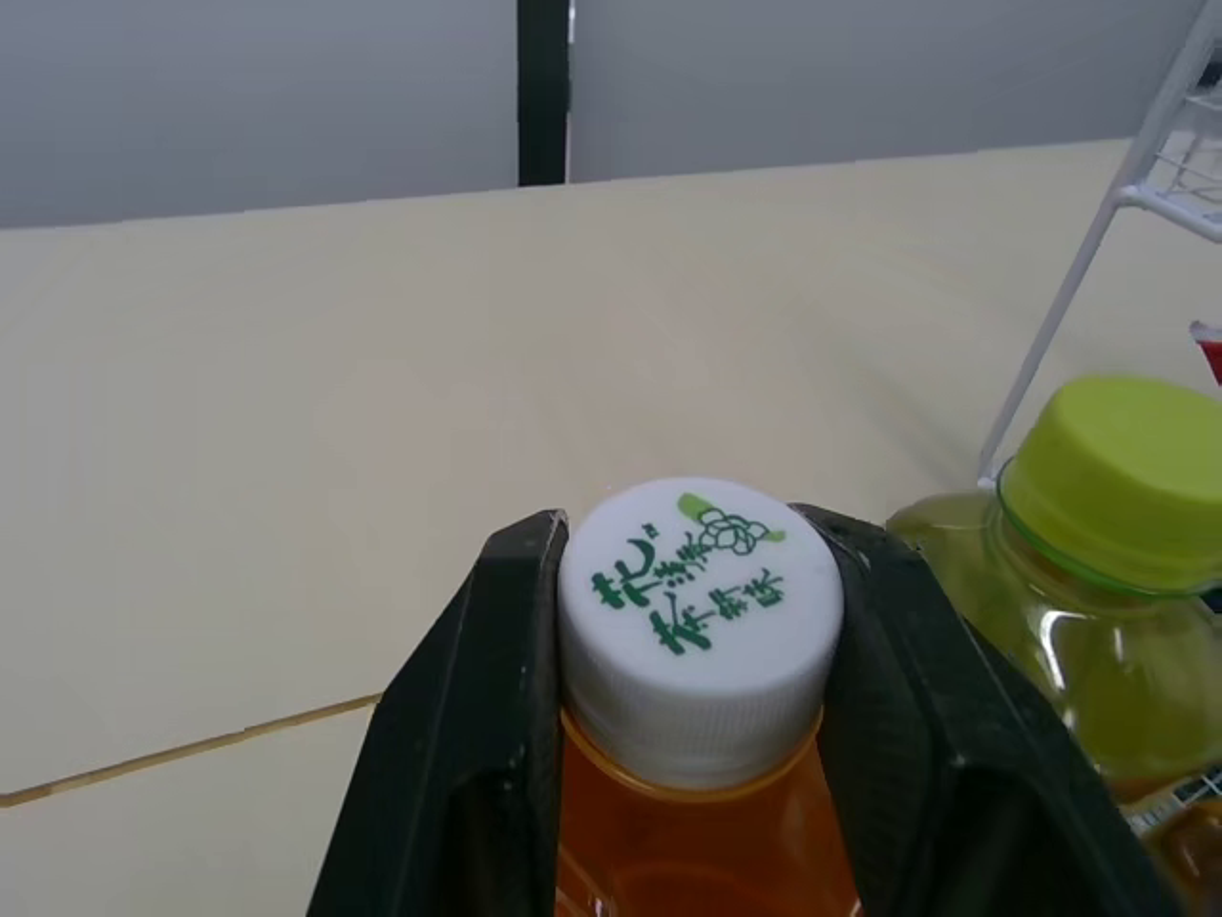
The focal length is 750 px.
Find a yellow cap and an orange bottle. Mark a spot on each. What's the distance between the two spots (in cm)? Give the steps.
Yellow cap: at (1114, 478), depth ≈ 9.0 cm
Orange bottle: at (701, 602), depth ≈ 7.8 cm
Offset across the image ≈ 5.3 cm
Depth offset = 9.0 − 7.8 = 1.2 cm
Distance = √(offset across the image² + depth offset²) = √(5.3² + 1.2²) = 5.4 cm
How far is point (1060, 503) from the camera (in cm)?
9.6
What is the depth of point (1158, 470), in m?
0.089
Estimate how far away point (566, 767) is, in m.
0.084
